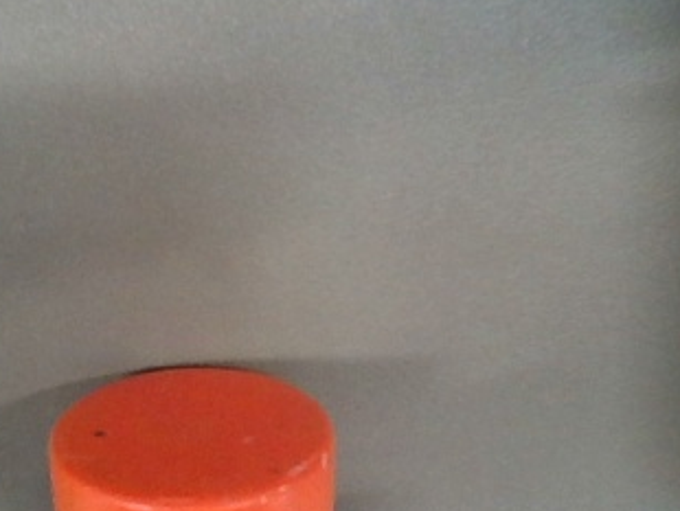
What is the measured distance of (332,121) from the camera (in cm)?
15.0

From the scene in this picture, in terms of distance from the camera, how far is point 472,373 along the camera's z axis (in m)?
0.171

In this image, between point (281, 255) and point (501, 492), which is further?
point (501, 492)

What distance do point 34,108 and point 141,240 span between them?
29mm

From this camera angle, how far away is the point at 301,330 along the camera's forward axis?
0.527 ft

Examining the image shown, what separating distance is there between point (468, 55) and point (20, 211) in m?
0.082

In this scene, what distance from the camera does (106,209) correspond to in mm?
146

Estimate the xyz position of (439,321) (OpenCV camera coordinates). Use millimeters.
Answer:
(19, 13, 166)

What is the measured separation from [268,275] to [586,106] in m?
0.065

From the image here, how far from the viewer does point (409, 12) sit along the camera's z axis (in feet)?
0.481

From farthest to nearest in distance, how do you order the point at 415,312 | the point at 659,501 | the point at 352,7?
1. the point at 659,501
2. the point at 415,312
3. the point at 352,7

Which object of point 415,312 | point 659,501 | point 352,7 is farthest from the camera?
point 659,501

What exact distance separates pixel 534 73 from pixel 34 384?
0.107m

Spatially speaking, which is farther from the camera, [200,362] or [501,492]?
[501,492]

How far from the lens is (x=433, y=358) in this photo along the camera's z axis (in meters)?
0.168

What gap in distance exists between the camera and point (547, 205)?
6.43 inches

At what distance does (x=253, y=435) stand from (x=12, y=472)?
0.188 ft

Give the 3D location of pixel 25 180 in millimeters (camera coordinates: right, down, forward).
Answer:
(-54, -13, 141)

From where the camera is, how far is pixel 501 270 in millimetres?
166

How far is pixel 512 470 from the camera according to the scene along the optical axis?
18.0cm

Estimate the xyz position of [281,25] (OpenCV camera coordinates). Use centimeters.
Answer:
(-1.0, -3.9, 14.3)

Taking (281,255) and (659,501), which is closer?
(281,255)
